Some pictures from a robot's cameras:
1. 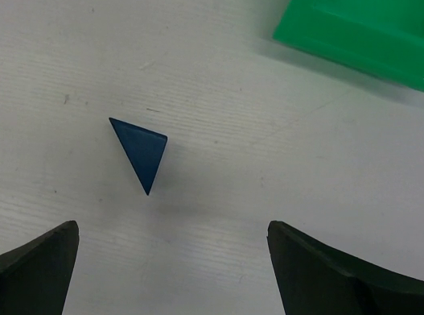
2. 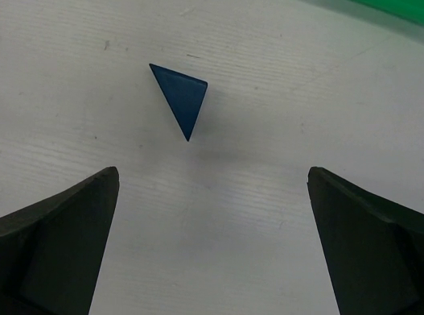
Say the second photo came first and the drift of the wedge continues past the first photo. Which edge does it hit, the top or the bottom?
The bottom.
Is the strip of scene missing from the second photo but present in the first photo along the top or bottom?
Top.
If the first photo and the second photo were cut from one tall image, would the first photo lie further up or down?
Up.
